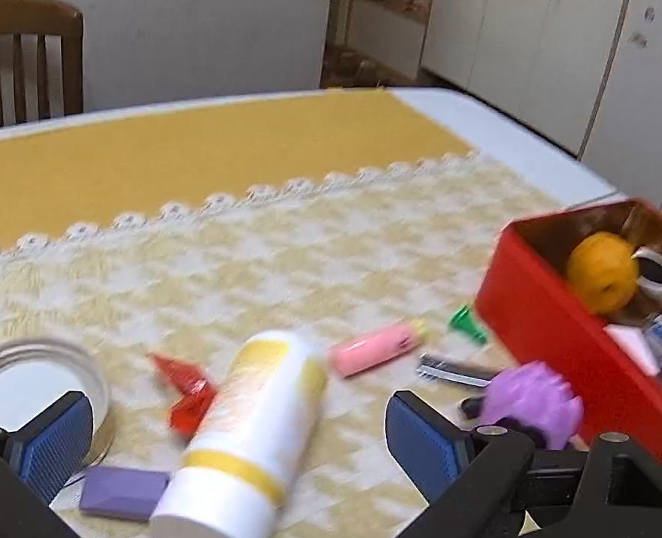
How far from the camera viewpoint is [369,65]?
113.37 inches

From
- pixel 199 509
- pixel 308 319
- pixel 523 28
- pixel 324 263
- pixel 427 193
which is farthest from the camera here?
pixel 523 28

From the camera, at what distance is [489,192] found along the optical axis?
498mm

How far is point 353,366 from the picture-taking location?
29.8 centimetres

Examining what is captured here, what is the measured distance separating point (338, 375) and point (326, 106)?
370 mm

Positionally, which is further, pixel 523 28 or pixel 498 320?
pixel 523 28

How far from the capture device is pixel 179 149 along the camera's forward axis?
469 mm

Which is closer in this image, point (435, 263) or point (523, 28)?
point (435, 263)

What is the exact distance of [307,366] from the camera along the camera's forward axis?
24.9 cm

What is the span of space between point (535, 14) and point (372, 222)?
6.943 ft

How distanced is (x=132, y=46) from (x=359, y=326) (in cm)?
102.9

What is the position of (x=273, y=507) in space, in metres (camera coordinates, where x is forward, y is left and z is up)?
(0.201, 0.020, -0.091)

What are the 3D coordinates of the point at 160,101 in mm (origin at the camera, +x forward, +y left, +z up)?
(1225, 387, 390)

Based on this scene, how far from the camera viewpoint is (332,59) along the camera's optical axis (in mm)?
2969

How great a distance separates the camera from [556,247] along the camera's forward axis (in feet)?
1.248

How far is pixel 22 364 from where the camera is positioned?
9.43 inches

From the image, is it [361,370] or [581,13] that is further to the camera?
[581,13]

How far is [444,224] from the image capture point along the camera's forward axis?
1.450ft

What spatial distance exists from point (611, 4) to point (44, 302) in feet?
7.201

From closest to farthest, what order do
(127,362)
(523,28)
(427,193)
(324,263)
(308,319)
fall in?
(127,362)
(308,319)
(324,263)
(427,193)
(523,28)

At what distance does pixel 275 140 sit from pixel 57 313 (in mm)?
275

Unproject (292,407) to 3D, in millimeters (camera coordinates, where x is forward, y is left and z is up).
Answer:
(232, 15, -58)
